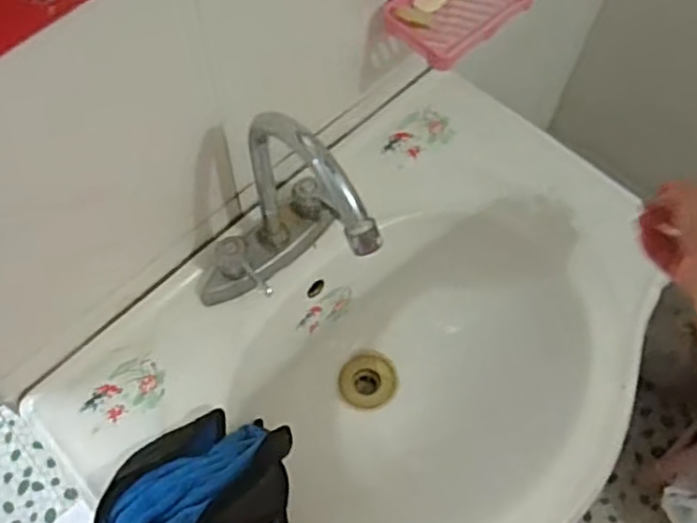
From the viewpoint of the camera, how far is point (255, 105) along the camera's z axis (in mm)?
671

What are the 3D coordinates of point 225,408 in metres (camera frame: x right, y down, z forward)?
(-0.120, 0.142, 0.648)

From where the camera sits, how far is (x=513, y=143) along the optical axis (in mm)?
787

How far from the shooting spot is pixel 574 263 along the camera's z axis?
72.3cm

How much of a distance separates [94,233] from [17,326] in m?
0.110

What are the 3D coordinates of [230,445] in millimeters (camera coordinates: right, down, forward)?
(-107, 167, 605)

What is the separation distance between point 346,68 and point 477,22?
129mm

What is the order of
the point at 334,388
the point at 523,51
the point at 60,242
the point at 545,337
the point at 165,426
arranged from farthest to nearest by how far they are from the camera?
the point at 523,51 > the point at 334,388 > the point at 545,337 > the point at 165,426 > the point at 60,242

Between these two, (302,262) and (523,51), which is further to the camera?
(523,51)

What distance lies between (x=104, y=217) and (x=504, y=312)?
411mm

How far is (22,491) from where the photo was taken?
143.9 cm

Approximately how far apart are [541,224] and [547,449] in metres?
0.229

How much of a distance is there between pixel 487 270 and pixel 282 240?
0.220m

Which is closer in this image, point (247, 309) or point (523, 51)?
point (247, 309)

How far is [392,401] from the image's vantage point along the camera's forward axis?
817 mm

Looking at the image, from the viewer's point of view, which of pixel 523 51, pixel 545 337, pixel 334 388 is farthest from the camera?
pixel 523 51

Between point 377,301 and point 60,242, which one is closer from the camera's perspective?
point 60,242

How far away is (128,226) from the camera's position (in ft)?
2.039

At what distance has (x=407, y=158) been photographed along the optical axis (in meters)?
0.784

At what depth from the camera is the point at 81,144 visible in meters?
0.525

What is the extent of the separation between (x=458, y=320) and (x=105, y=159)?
0.395m

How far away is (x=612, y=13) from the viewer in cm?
117.9

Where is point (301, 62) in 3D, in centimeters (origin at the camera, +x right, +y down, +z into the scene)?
(-4.8, -18.8, 66.4)
